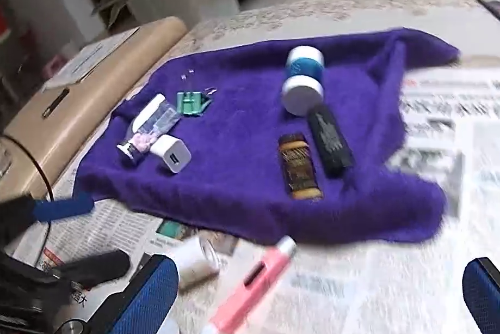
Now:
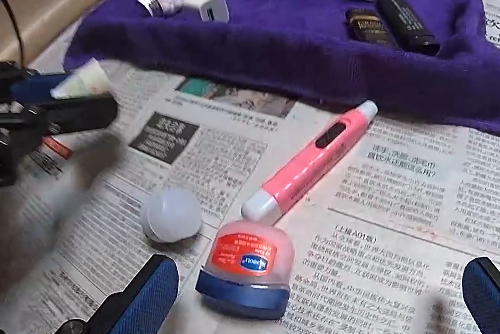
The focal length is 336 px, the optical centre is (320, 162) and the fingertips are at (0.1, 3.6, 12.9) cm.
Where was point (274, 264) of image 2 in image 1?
out of view
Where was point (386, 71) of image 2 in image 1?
[293, 217]
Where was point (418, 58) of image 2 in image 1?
[316, 203]
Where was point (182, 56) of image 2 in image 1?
[154, 205]
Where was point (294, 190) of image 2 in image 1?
[232, 321]
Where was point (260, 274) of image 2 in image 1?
out of view
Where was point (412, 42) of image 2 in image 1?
[330, 166]
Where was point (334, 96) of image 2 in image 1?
[262, 236]
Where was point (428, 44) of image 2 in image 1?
[344, 167]
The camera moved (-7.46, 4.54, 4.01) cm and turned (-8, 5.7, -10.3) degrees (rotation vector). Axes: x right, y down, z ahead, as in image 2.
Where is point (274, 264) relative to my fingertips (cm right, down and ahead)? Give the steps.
In image 1: out of view, so can't triangulate
Estimated depth ≈ 12.1 cm
Right of the camera = (x − centre x) × depth / focal length = (274 − 320) × 12.1 / 336 = -1.7 cm
Down from the camera = (y − centre y) × depth / focal length = (264 − 162) × 12.1 / 336 = 3.7 cm
Offset = (right, down, depth) − fingertips = (-1.7, 3.7, 12.1) − (0.1, 3.6, 12.9) = (-1.8, 0.1, -0.8) cm
Is that point where the fingertips would close? yes
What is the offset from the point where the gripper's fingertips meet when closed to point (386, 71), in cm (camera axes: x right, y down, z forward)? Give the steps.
In image 1: (293, 217)
Lens distortion: small
With the camera's turn undone = (293, 217) rotated by (8, -5.7, 10.3) degrees = (254, 162)
Shift in x = 254 − 386 = -132 px
Pixels from centre = 254 − 320 = -66 px
Depth = (focal length × move right − pixels from centre × move ahead) / shift = (336 × (-7.46) − (-66) × 4.01) / (-132) = (-2506.56 − (-264.66)) / (-132) = -2241.9 / (-132) = 17.0 cm
Right of the camera ≈ 3.5 cm
Down from the camera ≈ -4.8 cm
Offset = (right, down, depth) − fingertips = (3.5, -4.8, 17.0) − (0.1, 3.6, 12.9) = (3.4, -8.4, 4.1) cm
Is that point where the fingertips would close? no
